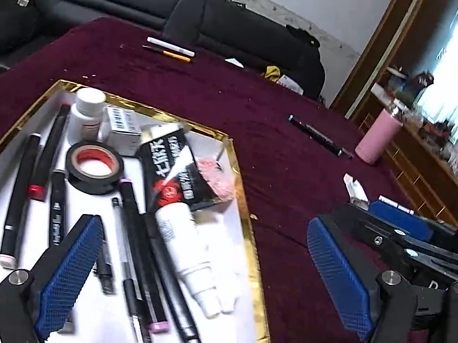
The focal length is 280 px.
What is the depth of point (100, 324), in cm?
15.4
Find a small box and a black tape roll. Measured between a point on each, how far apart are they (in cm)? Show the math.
Small box: pixel (125, 135), depth ~ 28.6 cm
Black tape roll: pixel (86, 149), depth ~ 26.5 cm
Gap in the image plane ~ 3.8 cm
Depth gap = 28.6 - 26.5 = 2.1 cm
Straight-line distance = sqrt(gap in the image plane**2 + depth gap**2) = sqrt(3.8**2 + 2.1**2) = 4.3 cm
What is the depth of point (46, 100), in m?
0.272
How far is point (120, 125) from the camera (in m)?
0.288
